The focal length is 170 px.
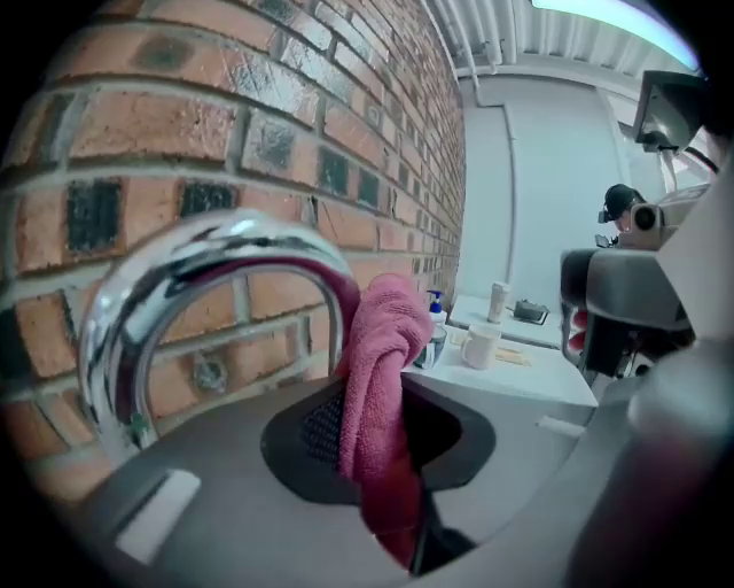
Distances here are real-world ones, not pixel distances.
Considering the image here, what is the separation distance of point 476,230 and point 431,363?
3.631 feet

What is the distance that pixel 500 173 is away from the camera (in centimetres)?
88.9

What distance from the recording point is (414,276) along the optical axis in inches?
17.24

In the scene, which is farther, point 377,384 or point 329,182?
point 329,182

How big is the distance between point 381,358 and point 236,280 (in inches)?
4.65

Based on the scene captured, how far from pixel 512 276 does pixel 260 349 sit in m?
1.36

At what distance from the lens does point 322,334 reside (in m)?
0.20

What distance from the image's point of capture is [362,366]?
0.08m

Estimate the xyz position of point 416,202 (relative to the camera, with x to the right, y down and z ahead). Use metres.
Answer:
(0.112, -0.204, 0.364)

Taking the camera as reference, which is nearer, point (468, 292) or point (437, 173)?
point (437, 173)

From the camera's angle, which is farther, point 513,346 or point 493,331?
point 513,346

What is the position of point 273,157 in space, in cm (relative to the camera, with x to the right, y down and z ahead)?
(-7.6, -10.8, 10.9)

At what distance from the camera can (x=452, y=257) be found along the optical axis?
0.92 metres

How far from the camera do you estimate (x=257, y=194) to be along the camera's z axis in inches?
4.32

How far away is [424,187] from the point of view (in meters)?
0.39

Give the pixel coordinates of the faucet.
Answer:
(195, 269)

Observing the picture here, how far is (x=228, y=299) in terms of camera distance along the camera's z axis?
110 mm

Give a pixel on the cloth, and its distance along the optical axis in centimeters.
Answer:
(374,368), 7.8 centimeters

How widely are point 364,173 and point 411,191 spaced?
0.546ft
